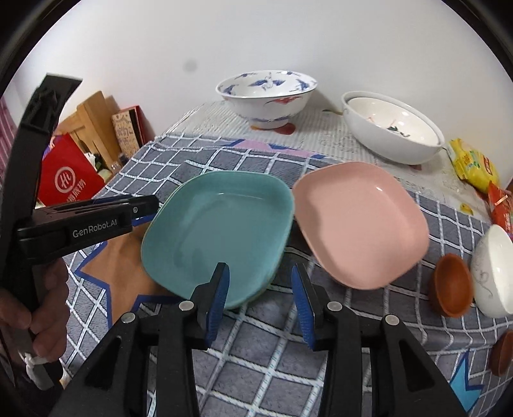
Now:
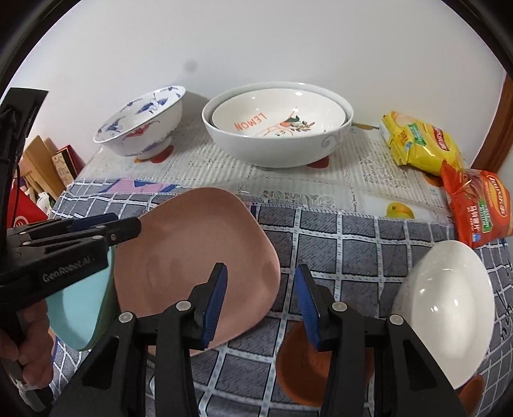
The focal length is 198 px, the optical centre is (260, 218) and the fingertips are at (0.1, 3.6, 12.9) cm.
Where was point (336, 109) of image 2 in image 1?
[430, 130]
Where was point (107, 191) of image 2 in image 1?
[234, 146]
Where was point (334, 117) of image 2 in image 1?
[429, 137]
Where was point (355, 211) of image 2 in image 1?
[445, 203]
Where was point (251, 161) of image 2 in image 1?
[377, 151]
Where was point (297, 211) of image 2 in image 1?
[416, 195]
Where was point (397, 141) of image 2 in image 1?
[461, 161]
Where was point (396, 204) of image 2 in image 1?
[464, 204]
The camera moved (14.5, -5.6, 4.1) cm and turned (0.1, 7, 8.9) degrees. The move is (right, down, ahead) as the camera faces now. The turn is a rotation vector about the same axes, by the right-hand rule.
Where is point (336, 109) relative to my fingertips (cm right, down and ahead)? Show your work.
Match in image 1: (430, 130)
Lens distortion: too large to triangulate
Depth by eye ≈ 23.0 cm
Right of the camera ≈ 10.5 cm
Down from the camera ≈ -15.1 cm
Offset = (right, down, depth) - fingertips = (10.5, -15.1, 23.0) - (0.1, 3.6, 12.9) = (10.4, -18.7, 10.1) cm
If I closed now, would that point be between the fingertips? no
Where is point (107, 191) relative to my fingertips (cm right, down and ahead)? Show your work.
Match in image 1: (234, 146)
Lens distortion: too large to triangulate
Depth by eye ≈ 23.3 cm
Right of the camera ≈ -23.4 cm
Down from the camera ≈ -4.0 cm
Offset = (right, down, depth) - fingertips = (-23.4, -4.0, 23.3) - (0.1, 3.6, 12.9) = (-23.5, -7.6, 10.4) cm
If I closed now, would that point be between the fingertips? no
